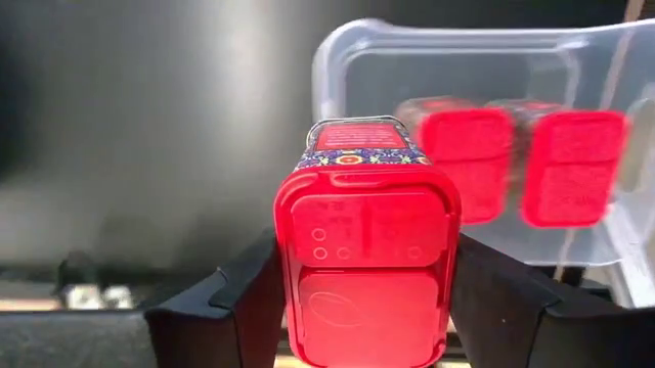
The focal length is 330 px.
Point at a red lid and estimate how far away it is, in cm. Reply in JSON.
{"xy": [578, 137], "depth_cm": 17.6}
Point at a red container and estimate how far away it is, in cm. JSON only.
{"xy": [366, 200], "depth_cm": 8.2}
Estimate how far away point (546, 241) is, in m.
0.258
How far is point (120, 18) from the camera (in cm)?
23.9
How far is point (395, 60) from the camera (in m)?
0.242
